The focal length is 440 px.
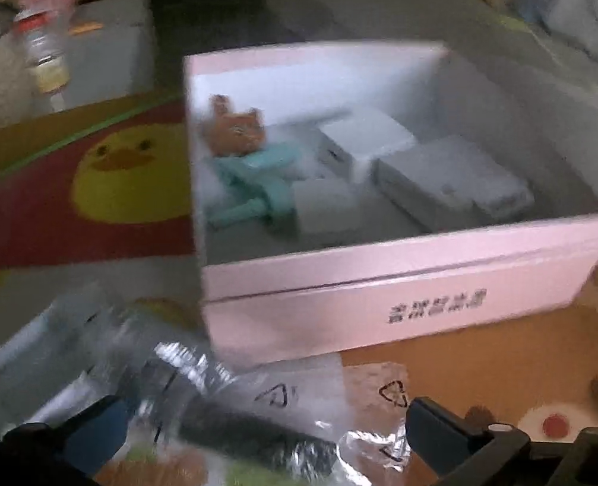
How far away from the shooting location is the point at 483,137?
0.926 feet

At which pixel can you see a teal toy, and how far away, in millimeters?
[252, 180], 245 millimeters

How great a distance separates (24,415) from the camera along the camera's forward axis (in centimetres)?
16.6

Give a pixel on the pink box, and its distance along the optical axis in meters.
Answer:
(407, 281), 0.170 meters

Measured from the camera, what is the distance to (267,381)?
7.40 inches

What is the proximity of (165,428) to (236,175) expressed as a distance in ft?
0.475

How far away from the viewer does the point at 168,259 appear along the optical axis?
0.238m

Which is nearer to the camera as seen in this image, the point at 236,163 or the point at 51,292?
the point at 51,292

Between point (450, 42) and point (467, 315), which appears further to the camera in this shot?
point (450, 42)

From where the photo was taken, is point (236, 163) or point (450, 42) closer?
point (236, 163)

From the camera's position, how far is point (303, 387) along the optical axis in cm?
18.7

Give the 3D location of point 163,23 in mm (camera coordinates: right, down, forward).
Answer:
(-647, -1118, 1952)

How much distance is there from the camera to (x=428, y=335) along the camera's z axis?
20.6cm

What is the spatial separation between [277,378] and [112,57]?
0.798 m

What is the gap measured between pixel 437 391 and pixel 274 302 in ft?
0.289

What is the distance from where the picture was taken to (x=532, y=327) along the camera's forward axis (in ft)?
0.688

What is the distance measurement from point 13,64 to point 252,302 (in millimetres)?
592

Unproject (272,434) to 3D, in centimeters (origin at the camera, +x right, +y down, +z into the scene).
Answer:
(-1.0, 7.9, 17.1)

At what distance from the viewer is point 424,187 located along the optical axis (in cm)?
23.9
